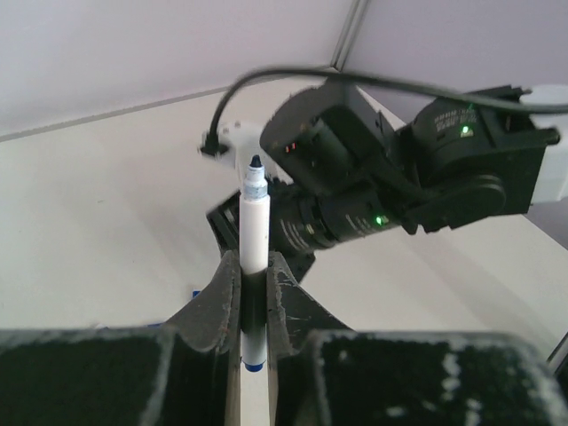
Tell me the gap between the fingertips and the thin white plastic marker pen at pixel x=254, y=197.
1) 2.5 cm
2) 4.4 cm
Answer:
2
